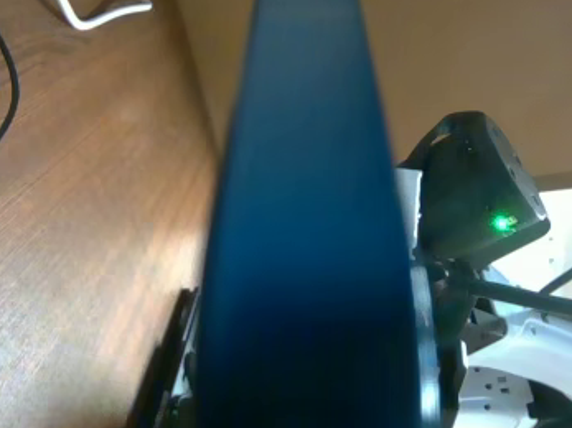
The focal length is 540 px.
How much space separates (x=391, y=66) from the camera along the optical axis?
84.0 cm

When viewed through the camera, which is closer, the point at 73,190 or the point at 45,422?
the point at 45,422

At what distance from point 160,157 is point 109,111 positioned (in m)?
0.126

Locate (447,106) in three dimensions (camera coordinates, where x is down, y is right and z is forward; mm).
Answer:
(-178, 266, 865)

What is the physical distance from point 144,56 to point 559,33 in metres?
0.622

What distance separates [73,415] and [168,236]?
0.272 meters

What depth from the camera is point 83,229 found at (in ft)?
1.526

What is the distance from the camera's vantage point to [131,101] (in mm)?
600

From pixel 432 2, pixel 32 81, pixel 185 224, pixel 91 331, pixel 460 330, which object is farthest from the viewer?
pixel 432 2

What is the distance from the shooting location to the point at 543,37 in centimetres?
80.7

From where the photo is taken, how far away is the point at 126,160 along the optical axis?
0.568m

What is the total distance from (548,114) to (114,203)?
0.706 meters

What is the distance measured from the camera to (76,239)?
45.4 cm

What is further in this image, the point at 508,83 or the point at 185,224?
the point at 508,83

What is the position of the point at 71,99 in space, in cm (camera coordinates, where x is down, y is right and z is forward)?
(-10.1, -18.8, 47.7)

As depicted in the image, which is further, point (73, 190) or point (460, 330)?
point (73, 190)

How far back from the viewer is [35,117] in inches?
16.58

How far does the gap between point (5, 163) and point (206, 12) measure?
0.542 metres

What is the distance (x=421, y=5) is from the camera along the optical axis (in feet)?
2.611

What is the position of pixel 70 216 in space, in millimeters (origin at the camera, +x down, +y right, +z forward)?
(2, -177, 448)

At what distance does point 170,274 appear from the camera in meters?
0.641

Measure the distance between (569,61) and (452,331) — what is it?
708 millimetres

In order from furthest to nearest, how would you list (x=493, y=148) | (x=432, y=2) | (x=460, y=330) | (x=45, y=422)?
(x=432, y=2)
(x=45, y=422)
(x=460, y=330)
(x=493, y=148)
